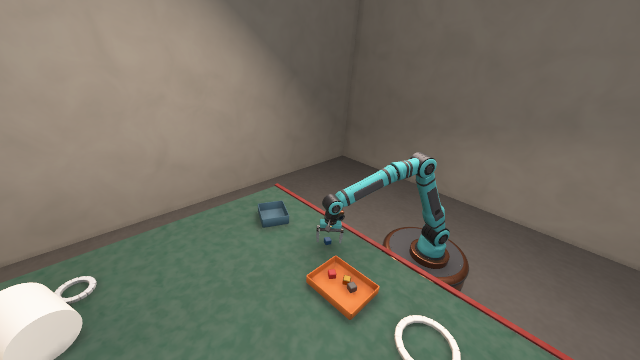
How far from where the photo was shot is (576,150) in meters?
2.587

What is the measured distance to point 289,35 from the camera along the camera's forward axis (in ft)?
10.332

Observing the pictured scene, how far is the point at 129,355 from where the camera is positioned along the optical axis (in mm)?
867

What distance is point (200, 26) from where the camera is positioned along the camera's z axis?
8.050 ft

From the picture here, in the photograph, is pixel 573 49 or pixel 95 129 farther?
pixel 573 49

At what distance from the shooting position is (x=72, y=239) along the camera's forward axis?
2335 millimetres

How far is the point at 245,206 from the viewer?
1.709 meters

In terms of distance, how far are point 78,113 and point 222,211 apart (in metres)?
1.542

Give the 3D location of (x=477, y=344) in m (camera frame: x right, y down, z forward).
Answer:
(0.586, 0.612, 0.977)

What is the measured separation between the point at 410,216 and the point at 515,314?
1.328 m

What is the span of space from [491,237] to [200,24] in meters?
3.638

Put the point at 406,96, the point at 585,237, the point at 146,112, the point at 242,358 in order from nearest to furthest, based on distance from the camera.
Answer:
the point at 242,358 → the point at 146,112 → the point at 585,237 → the point at 406,96

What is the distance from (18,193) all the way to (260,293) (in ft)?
7.367

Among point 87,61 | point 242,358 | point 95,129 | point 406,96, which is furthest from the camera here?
point 406,96

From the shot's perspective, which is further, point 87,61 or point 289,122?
point 289,122

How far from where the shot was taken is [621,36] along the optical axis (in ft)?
7.228

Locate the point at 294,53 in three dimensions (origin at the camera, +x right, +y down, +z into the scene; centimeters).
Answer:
(-31.9, -158.5, 328.9)

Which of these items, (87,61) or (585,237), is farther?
(585,237)

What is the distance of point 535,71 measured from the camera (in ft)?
8.662

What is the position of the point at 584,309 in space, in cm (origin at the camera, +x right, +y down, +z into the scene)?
(208.1, 101.9, 206.5)

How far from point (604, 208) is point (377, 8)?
11.328 ft

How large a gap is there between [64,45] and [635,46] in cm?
445.3

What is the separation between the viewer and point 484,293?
2144mm
